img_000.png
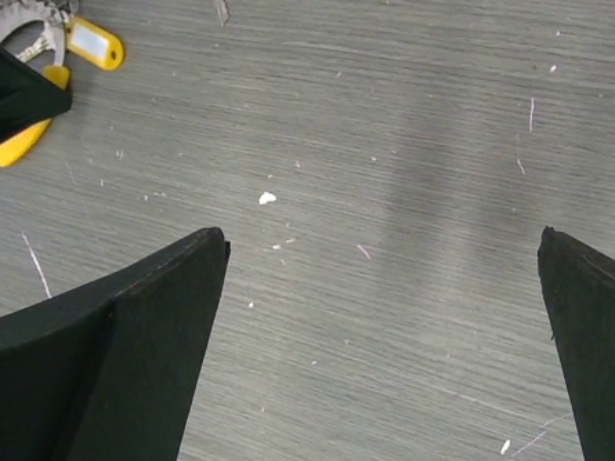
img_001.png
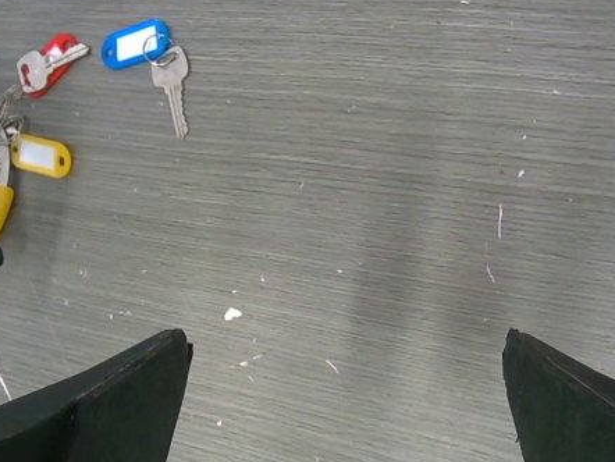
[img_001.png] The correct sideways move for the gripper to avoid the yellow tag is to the right.
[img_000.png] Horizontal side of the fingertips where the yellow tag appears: left
